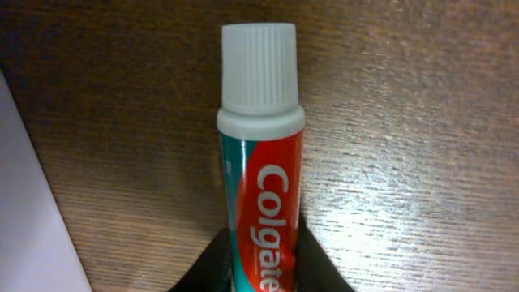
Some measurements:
**whats the distance to the toothpaste tube at (259, 163) from the gripper fingers**
4.4 cm

